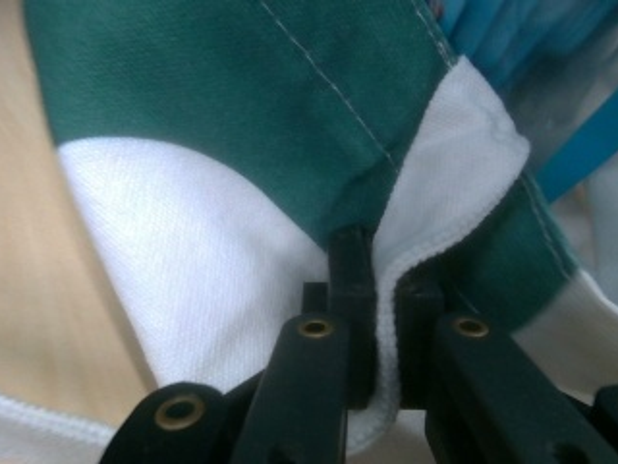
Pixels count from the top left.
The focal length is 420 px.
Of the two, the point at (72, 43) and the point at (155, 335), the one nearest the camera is the point at (155, 335).
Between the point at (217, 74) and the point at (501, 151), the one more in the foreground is the point at (501, 151).
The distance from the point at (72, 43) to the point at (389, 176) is 9.5cm.
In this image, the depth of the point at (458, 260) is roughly 9.2cm.
